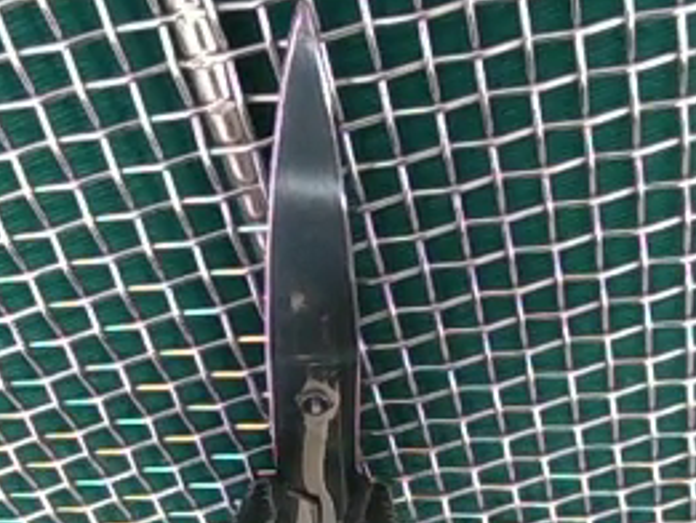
<question>how far apart the spot at pixel (105, 30) and the spot at pixel (401, 249)
I need it in metres. Round it. Reply in plain English.</question>
<answer>The distance is about 0.04 m.</answer>
<question>what is distance of the spot at pixel (401, 249) to the camera
I need it in metres. Round it. Reply in plain English.</question>
<answer>The spot at pixel (401, 249) sits about 0.13 m away.</answer>
<question>The spot at pixel (105, 30) is how far from the camera? I need it in metres. Round it. Reply in plain English.</question>
<answer>The depth is 0.11 m.</answer>
<question>Estimate the distance between the camera and the spot at pixel (244, 33). I need it in metres. Round it. Reply in plain English.</question>
<answer>Estimated at 0.11 m.</answer>
<question>Depth to the spot at pixel (556, 70), please. I need it in metres. Round it. Reply in plain English.</question>
<answer>Somewhere near 0.11 m.</answer>
<question>Work out how far the spot at pixel (188, 198) is from the camera's viewpoint. I need it in metres. Round it. Reply in plain English.</question>
<answer>Somewhere near 0.12 m.</answer>
<question>At what distance from the camera does the spot at pixel (406, 188) appear? I need it in metres. Round it. Reply in plain English.</question>
<answer>Estimated at 0.12 m.</answer>
<question>What's the depth of the spot at pixel (97, 225) in this frame? I need it in metres. Round it. Reply in plain English.</question>
<answer>0.12 m or so.</answer>
